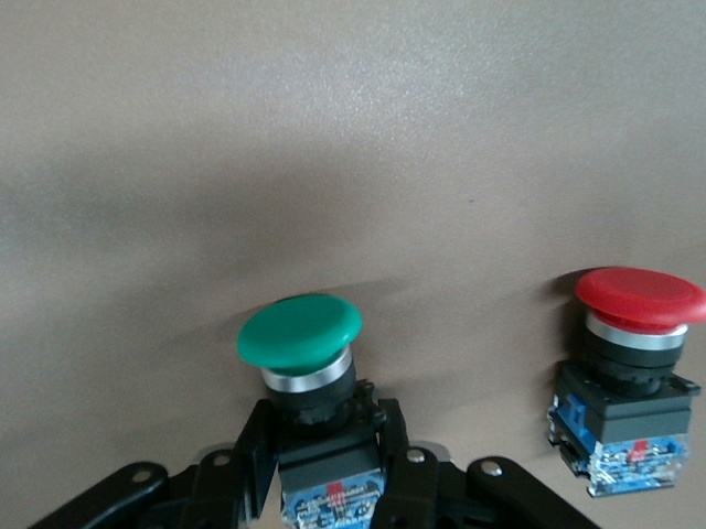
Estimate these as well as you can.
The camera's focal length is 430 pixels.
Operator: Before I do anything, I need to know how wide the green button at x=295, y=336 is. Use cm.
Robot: 3.7 cm
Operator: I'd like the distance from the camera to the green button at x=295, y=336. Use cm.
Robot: 12.5 cm
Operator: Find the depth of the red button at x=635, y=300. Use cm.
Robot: 13.3 cm
